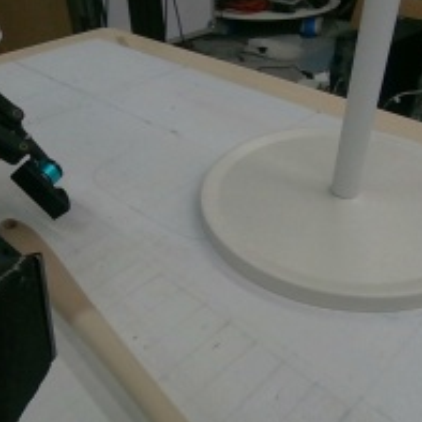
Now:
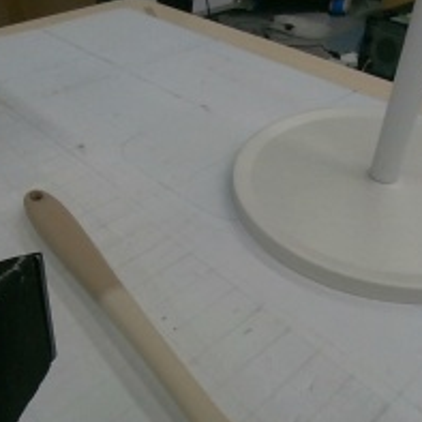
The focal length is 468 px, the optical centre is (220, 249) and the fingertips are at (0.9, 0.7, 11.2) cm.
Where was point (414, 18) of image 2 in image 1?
[361, 35]
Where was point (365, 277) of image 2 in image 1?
[326, 289]
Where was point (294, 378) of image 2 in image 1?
[261, 388]
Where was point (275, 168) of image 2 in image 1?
[241, 188]
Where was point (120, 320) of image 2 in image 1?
[93, 341]
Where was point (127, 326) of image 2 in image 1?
[99, 347]
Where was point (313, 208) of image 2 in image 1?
[278, 225]
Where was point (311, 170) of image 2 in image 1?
[276, 188]
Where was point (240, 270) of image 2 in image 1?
[209, 288]
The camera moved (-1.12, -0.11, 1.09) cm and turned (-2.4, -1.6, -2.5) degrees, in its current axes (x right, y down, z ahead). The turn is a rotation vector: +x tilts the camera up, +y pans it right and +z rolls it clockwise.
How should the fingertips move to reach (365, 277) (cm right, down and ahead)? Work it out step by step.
In image 1: (326, 289)
Lens distortion: small
Corrected for the turn = (326, 289) rotated by (2.4, 1.6, 2.5) degrees = (338, 274)
Parallax in x = 338 - 365 = -27 px
Pixels from centre = 338 - 220 = 118 px
Depth = (focal length * move right - pixels from centre * move ahead) / parallax = (468 * (-1.12) - 118 * 1.09) / (-27) = (-524.16 - 128.62) / (-27) = -652.78 / (-27) = 24.2 cm
Right of the camera = (x - centre x) * depth / focal length = (365 - 220) * 24.2 / 468 = 7.5 cm
Down from the camera = (y - centre y) * depth / focal length = (277 - 249) * 24.2 / 468 = 1.4 cm
Offset = (right, down, depth) - fingertips = (7.5, 1.4, 24.2) - (0.9, 0.7, 11.2) = (6.6, 0.7, 13.0) cm
Between the fingers? no
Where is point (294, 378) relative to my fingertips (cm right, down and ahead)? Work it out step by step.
In image 1: (261, 388)
Lens distortion: small
Corrected for the turn = (261, 388) rotated by (2.4, 1.6, 2.5) degrees = (268, 369)
Parallax in x = 268 - 294 = -26 px
Pixels from centre = 268 - 220 = 48 px
Depth = (focal length * move right - pixels from centre * move ahead) / parallax = (468 * (-1.12) - 48 * 1.09) / (-26) = (-524.16 - 52.32) / (-26) = -576.48 / (-26) = 22.2 cm
Right of the camera = (x - centre x) * depth / focal length = (294 - 220) * 22.2 / 468 = 3.5 cm
Down from the camera = (y - centre y) * depth / focal length = (378 - 249) * 22.2 / 468 = 6.1 cm
Offset = (right, down, depth) - fingertips = (3.5, 6.1, 22.2) - (0.9, 0.7, 11.2) = (2.6, 5.4, 11.0) cm
Between the fingers? no
